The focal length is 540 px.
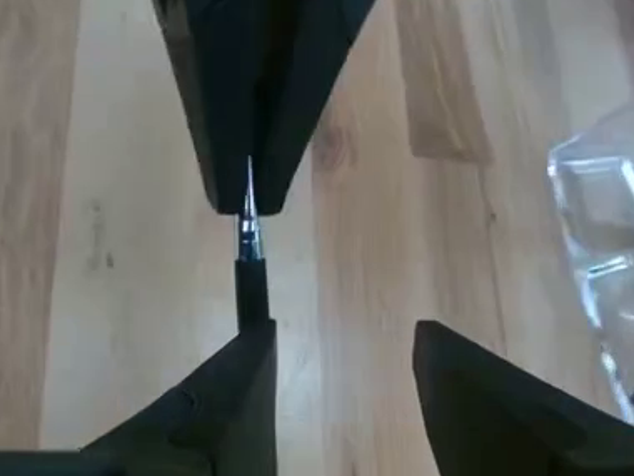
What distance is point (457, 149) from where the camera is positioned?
0.753 ft

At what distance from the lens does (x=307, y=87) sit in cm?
8.9

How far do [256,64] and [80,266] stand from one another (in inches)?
4.29

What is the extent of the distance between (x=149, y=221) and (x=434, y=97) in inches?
5.17

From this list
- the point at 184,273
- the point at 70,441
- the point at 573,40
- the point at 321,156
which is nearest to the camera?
the point at 70,441

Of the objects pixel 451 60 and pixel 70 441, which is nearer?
pixel 70 441

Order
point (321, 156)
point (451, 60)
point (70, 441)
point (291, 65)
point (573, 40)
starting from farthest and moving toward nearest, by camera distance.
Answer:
point (573, 40)
point (451, 60)
point (321, 156)
point (70, 441)
point (291, 65)

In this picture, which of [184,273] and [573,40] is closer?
[184,273]

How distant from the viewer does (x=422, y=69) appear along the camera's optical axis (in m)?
0.236

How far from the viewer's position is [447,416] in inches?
3.46

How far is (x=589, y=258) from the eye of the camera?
0.775 ft

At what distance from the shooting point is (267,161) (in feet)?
0.311

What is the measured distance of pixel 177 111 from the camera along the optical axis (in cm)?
19.2

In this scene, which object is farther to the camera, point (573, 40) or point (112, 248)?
point (573, 40)

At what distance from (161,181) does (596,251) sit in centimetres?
18.5

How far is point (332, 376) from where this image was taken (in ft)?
0.601

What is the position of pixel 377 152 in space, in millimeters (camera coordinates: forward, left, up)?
(216, -24, 34)

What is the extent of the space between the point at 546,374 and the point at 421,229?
2.91 inches

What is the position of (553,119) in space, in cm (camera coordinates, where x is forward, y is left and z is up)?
(25.3, -10.8, 5.4)

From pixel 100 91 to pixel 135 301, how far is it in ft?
0.246

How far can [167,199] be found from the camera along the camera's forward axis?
0.182m

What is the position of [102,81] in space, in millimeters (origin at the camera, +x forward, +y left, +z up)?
(186, 75, 55)
